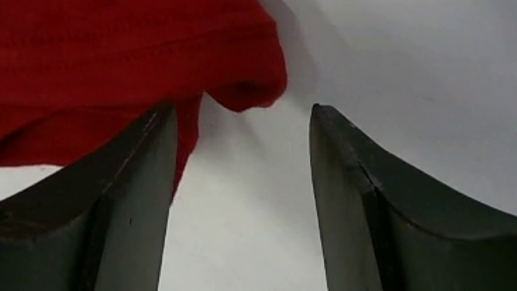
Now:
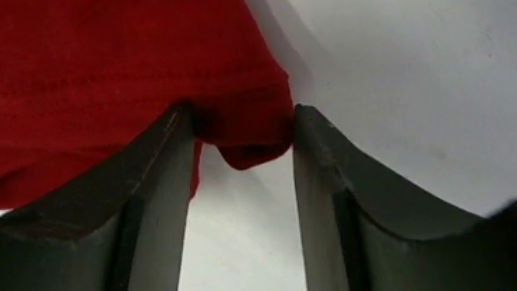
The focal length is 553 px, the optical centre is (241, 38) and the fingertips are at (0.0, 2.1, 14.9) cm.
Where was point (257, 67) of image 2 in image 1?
[244, 8]
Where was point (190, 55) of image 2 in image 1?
[185, 5]
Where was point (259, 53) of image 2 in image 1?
out of view
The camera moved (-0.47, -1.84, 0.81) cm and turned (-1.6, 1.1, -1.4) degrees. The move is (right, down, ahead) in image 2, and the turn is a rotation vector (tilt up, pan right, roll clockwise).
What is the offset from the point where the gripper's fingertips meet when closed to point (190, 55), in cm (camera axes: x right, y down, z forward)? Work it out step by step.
In image 1: (185, 5)
Lens distortion: small
With the camera's turn undone = (185, 5) rotated by (1.6, -1.1, 1.4) degrees = (175, -12)
Parallax in y = -12 - 55 = -67 px
Pixels from centre = -12 - 38 = -50 px
Depth = (focal length · move down - pixels from centre · move ahead) / parallax = (553 · (-1.84) - (-50) · 0.81) / (-67) = (-1017.52 - (-40.5)) / (-67) = -977.02 / (-67) = 14.6 cm
Right of the camera = (x - centre x) · depth / focal length = (190 - 241) · 14.6 / 553 = -1.3 cm
Down from the camera = (y - centre y) · depth / focal length = (55 - 38) · 14.6 / 553 = 0.4 cm
Offset = (right, down, depth) - fingertips = (-1.3, 0.4, 14.6) - (0.0, 2.1, 14.9) = (-1.3, -1.7, -0.3) cm
If I closed now, would that point be between the fingertips? maybe
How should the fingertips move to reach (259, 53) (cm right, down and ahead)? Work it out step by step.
In image 1: out of view, so can't triangulate
Depth ≈ 14.5 cm
Right of the camera = (x - centre x) · depth / focal length = (259 - 241) · 14.5 / 553 = 0.5 cm
Down from the camera = (y - centre y) · depth / focal length = (53 - 38) · 14.5 / 553 = 0.4 cm
Offset = (right, down, depth) - fingertips = (0.5, 0.4, 14.5) - (0.0, 2.1, 14.9) = (0.5, -1.7, -0.4) cm
If I closed now, would that point be between the fingertips? maybe
